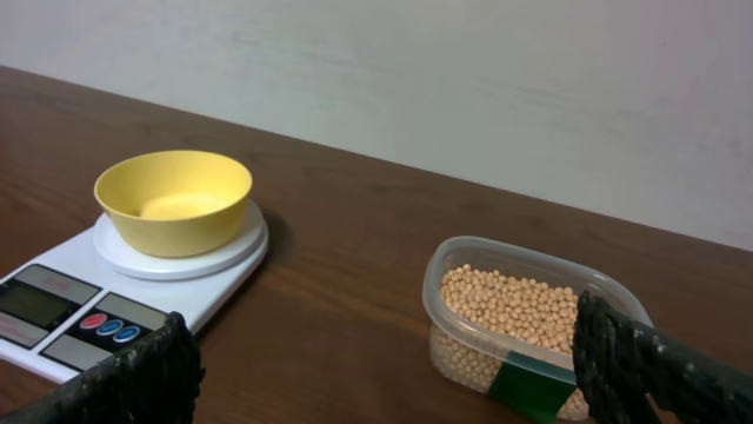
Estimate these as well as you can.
> If you pull the white scale at (90, 296) toward the centre of the photo, on which side of it are you, left or right?
right
> If only the left half of the picture were kept, would the pale yellow bowl at (171, 194) be cropped out?
no
